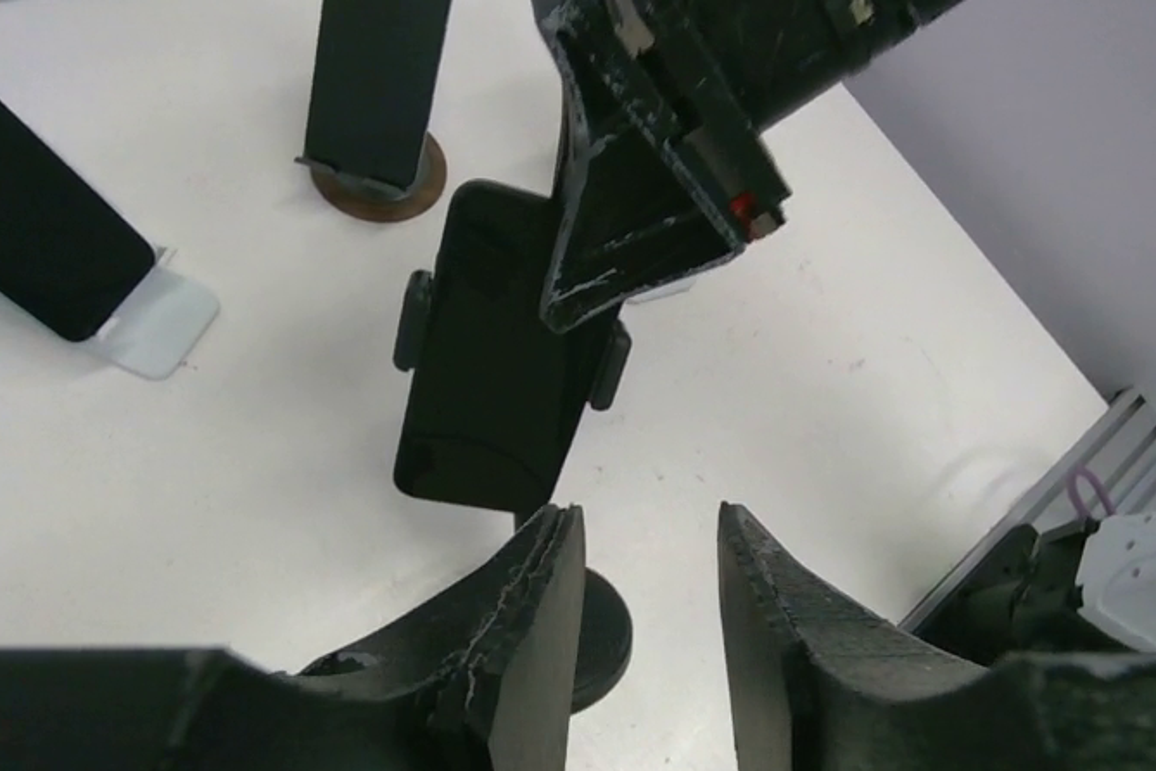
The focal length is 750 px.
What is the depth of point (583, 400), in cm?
31.4
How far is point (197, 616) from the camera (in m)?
0.410
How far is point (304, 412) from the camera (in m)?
0.464
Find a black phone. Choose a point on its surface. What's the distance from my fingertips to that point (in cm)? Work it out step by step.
Where the fingertips would meet: pixel (649, 516), depth ≈ 14.9 cm
Black phone: pixel (508, 375), depth ≈ 30.4 cm
Ahead = object depth - fingertip depth = 30.4 - 14.9 = 15.5 cm
Right of the fingertips ≈ -5.8 cm
Down from the fingertips ≈ -3.7 cm
Total distance = √(ahead² + right² + down²) = √(15.5² + (-5.8)² + (-3.7)²) = 17.0 cm
